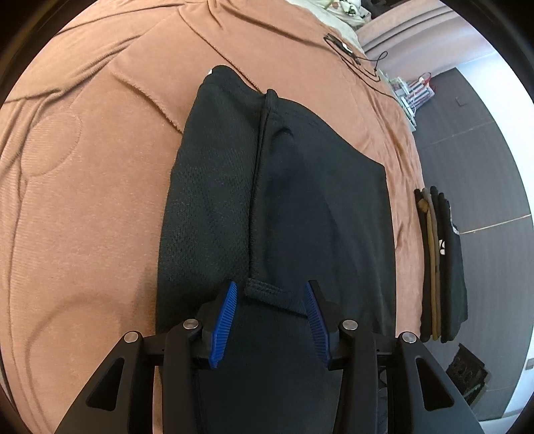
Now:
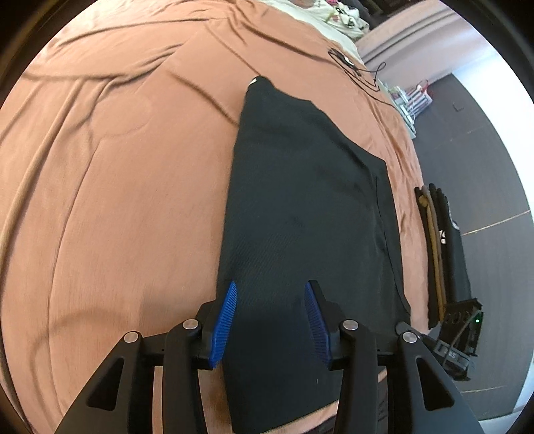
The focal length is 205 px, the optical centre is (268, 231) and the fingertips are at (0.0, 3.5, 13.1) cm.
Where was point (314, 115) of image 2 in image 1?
[291, 111]
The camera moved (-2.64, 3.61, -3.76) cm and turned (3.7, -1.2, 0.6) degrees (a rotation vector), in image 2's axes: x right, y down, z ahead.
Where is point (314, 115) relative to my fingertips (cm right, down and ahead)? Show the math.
Same point in image 1: (291, 111)
Lens distortion: too large to triangulate
Depth by eye ~ 19.6 cm
Right of the camera ~ 5.1 cm
Down from the camera ~ -12.8 cm
From the fingertips = (right, down, depth) - fingertips = (5.1, -12.8, 19.6) - (0.0, 3.5, 13.1) = (5.1, -16.3, 6.5) cm
Would the fingertips close on that exact spot? no
